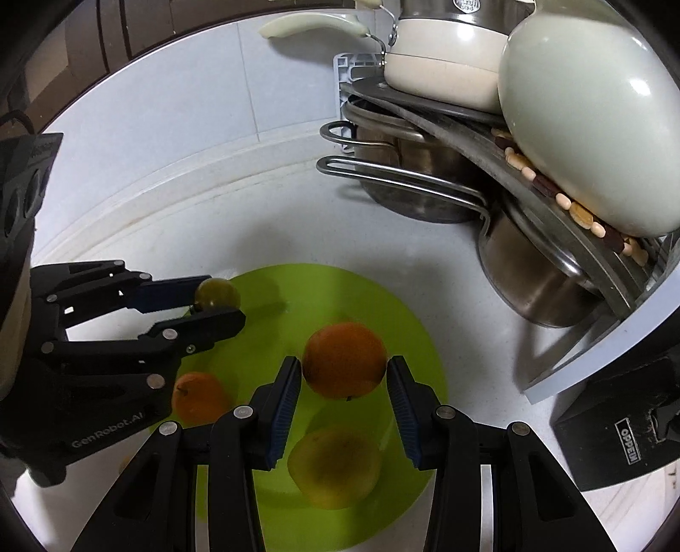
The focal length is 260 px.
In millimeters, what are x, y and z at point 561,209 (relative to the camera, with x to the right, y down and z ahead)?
(114, -43, 97)

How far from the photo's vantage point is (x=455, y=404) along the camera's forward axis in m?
0.167

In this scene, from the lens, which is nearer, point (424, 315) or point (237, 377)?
point (237, 377)

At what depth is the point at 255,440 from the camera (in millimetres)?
68

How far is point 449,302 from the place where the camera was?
217 millimetres

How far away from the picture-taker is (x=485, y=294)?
0.722 feet

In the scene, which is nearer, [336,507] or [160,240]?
[336,507]

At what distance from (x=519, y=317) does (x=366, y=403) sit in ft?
0.532

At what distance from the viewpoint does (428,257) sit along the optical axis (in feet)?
0.813

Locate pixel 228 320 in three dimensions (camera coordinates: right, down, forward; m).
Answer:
(-0.061, 0.015, 0.128)

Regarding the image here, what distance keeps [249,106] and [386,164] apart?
23.2cm

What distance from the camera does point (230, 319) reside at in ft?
0.423

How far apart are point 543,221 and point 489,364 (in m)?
0.123

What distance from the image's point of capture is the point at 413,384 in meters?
0.091

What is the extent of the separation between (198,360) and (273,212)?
19.3 cm

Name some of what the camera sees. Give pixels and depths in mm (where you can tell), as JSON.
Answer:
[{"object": "yellow fruit", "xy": [334, 467], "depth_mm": 106}, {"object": "lime green plate", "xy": [264, 280], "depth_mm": 215}, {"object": "large orange", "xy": [344, 359], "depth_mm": 103}, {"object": "black knife block", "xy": [616, 421]}, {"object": "small dark green fruit", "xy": [218, 294], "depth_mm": 134}]

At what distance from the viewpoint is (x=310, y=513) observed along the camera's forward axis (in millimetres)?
118

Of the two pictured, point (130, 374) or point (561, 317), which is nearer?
point (130, 374)
